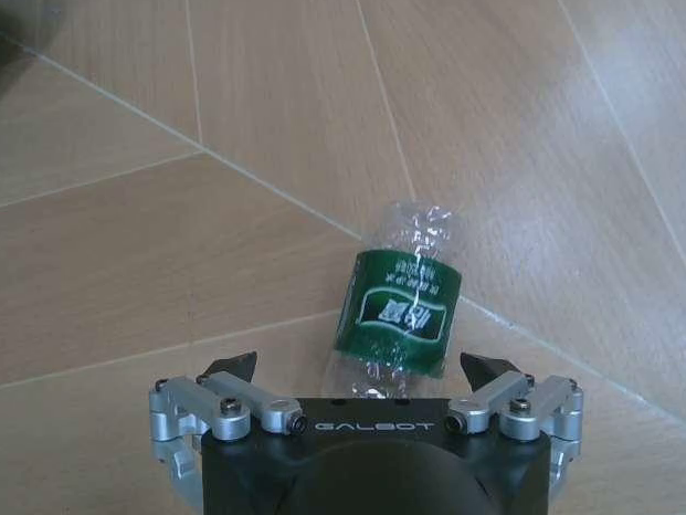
At which pixel can you see the wood floor, and how far away, in mm?
(157, 247), 305 millimetres
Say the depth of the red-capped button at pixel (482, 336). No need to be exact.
not in the image
